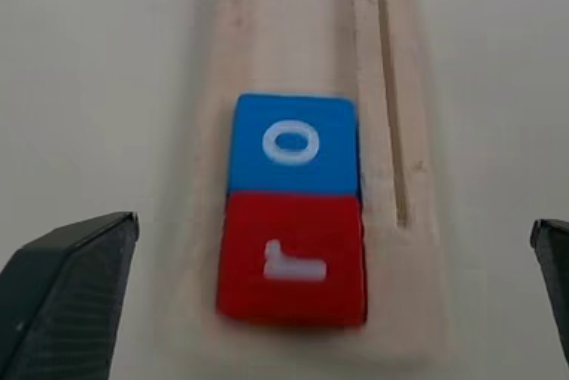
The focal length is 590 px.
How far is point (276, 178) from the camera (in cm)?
14.4
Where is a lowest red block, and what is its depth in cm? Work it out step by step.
Pixel: (291, 249)
Endpoints: (220, 258), (362, 263)
Span in pixels = √((362 − 220)² + (263 − 258)²) = 142 px
Actual span ≈ 3.2 cm
Distance = focal length × actual span / span in pixels = 590 × 3.2 / 142 = 13.3 cm
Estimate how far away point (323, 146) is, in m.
0.150
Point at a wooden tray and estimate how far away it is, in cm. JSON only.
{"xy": [315, 20], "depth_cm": 19.4}
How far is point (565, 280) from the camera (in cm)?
9.1
